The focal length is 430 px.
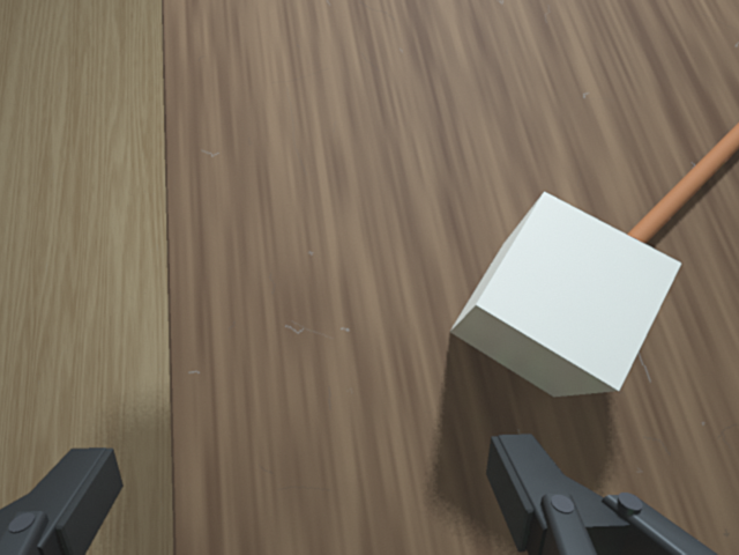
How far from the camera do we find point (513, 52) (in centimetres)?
22.6

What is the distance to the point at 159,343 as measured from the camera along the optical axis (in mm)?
1020

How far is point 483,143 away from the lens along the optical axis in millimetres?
210

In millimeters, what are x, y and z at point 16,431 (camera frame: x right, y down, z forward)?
(-819, 357, 958)

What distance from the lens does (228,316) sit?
0.18 metres

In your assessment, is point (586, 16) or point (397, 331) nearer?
point (397, 331)

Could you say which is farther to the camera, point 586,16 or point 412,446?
point 586,16

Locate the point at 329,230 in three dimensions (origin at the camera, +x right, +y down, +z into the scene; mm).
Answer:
(-19, -21, 196)

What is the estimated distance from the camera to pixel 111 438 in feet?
3.13

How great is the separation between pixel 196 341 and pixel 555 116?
19.7 cm

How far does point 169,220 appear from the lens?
19.8 cm

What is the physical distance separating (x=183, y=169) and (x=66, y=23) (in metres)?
1.61

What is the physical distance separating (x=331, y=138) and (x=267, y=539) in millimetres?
174

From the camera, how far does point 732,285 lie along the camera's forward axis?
18.9cm

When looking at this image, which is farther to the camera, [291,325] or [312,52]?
[312,52]

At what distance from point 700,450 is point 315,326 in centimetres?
15.4

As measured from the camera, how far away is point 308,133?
212mm
